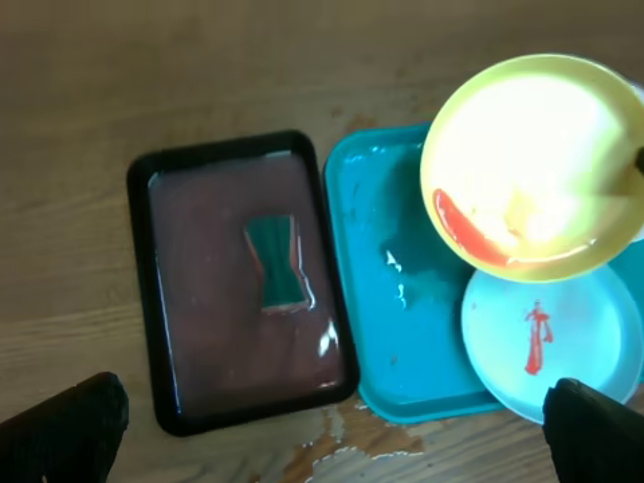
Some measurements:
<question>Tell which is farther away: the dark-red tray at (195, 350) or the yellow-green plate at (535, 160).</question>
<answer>the dark-red tray</answer>
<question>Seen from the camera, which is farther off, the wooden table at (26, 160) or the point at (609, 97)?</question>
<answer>the wooden table at (26, 160)</answer>
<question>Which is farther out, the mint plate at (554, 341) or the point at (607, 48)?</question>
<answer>the point at (607, 48)</answer>
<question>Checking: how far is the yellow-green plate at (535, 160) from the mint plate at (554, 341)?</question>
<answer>19.6 cm</answer>
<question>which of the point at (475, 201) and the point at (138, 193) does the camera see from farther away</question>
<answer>the point at (138, 193)</answer>
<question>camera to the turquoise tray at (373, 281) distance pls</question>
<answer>45.3 cm</answer>
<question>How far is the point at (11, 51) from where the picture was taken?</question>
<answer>49.3 cm</answer>
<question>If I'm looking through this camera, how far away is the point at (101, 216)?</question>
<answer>45.9 cm</answer>
